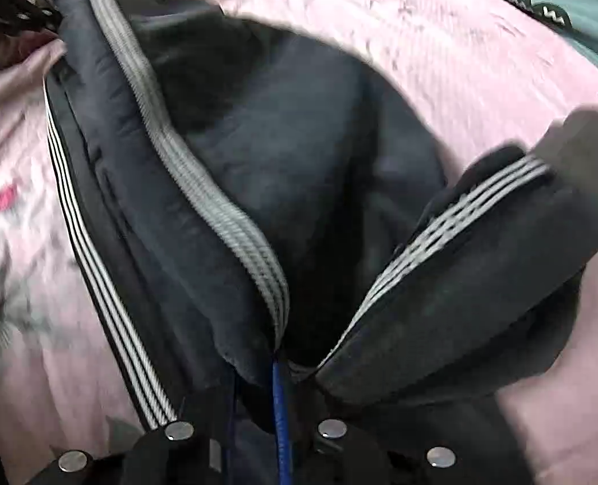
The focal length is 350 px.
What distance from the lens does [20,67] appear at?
291 mm

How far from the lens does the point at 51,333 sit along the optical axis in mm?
134

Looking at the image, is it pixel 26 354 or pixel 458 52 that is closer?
pixel 26 354

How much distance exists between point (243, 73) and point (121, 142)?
3.85 inches

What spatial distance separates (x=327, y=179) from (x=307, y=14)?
34.1 cm

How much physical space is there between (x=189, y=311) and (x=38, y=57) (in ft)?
1.362

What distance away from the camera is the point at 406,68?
0.313 meters

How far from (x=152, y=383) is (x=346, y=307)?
3.31 inches

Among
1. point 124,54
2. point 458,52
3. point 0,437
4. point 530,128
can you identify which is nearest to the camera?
point 0,437

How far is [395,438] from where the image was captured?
0.118m

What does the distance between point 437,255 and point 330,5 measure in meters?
0.445

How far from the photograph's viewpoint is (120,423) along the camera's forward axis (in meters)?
0.117

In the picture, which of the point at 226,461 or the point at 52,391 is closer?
the point at 226,461

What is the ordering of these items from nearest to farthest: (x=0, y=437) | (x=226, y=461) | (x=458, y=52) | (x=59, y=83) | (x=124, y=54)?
(x=226, y=461)
(x=0, y=437)
(x=124, y=54)
(x=59, y=83)
(x=458, y=52)

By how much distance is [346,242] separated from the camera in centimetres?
15.1

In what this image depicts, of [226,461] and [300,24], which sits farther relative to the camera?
[300,24]

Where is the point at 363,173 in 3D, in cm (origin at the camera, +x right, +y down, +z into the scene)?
(3.2, -3.4, 16.8)

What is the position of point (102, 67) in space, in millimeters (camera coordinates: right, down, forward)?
(-100, -97, 150)

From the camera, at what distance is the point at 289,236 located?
140 millimetres

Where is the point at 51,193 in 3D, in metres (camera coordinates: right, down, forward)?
(-0.158, -0.036, 0.186)

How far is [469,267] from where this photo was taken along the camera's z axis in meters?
0.093

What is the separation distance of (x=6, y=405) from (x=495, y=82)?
490mm

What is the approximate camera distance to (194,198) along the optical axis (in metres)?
0.132
